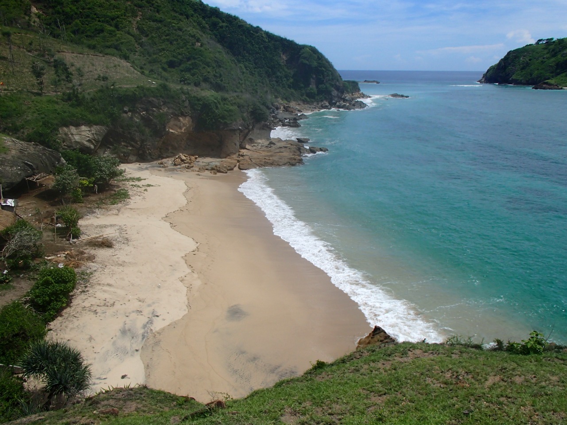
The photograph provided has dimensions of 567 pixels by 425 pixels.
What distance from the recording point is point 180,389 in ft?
40.3

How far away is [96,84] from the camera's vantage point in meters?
39.2

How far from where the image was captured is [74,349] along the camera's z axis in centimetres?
1164

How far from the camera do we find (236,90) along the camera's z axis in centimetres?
6062

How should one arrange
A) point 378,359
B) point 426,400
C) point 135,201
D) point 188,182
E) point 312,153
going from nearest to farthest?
point 426,400 < point 378,359 < point 135,201 < point 188,182 < point 312,153

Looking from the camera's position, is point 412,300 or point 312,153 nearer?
point 412,300

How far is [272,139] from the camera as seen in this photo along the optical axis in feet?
173

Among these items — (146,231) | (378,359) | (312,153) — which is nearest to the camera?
(378,359)

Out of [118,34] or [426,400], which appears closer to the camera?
[426,400]

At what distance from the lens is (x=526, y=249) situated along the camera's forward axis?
22.0 m

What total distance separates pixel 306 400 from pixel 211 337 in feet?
19.3

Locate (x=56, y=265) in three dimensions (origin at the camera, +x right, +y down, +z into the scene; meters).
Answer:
(-9.86, 2.30, 17.03)

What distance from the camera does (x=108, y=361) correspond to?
13.0 metres

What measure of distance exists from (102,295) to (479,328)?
15.4 m

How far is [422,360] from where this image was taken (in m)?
11.5

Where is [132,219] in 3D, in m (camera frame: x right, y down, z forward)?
(-9.31, 0.45, 24.14)

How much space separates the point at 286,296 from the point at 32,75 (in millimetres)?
35060

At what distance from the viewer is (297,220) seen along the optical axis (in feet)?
88.2

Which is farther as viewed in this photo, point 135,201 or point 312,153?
point 312,153

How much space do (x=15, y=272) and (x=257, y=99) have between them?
4543cm

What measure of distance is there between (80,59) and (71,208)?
98.5ft

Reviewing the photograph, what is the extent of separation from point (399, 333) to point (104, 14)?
2421 inches

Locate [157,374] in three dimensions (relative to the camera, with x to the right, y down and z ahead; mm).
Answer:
(-4106, 5289, 12773)
